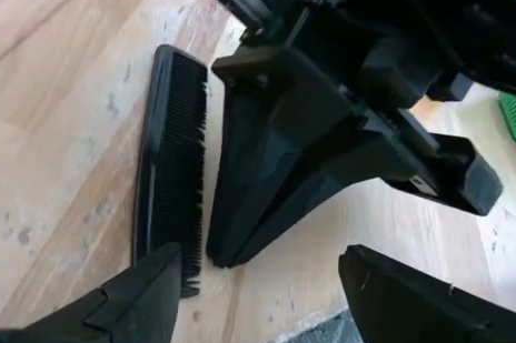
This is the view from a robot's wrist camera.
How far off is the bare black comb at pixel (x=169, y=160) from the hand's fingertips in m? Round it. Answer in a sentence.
I estimate 0.06 metres.

